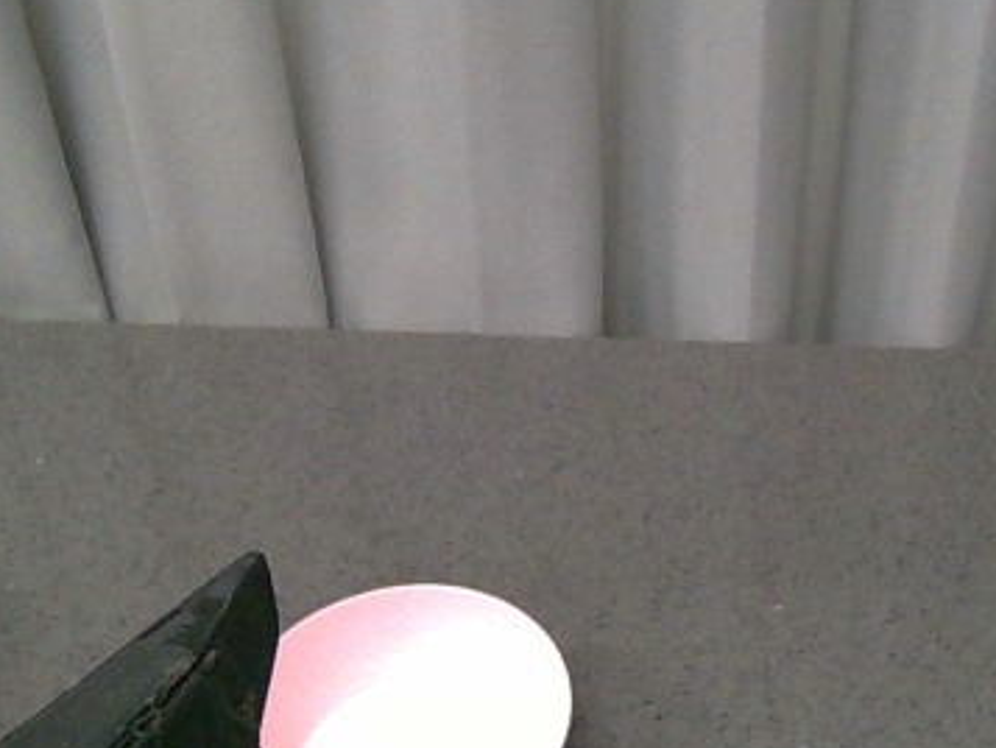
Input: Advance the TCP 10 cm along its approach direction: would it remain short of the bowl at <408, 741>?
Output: Yep
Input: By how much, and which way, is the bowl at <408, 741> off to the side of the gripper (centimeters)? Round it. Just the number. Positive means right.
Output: -9
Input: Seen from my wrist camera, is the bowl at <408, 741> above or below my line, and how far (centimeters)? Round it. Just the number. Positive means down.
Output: 29
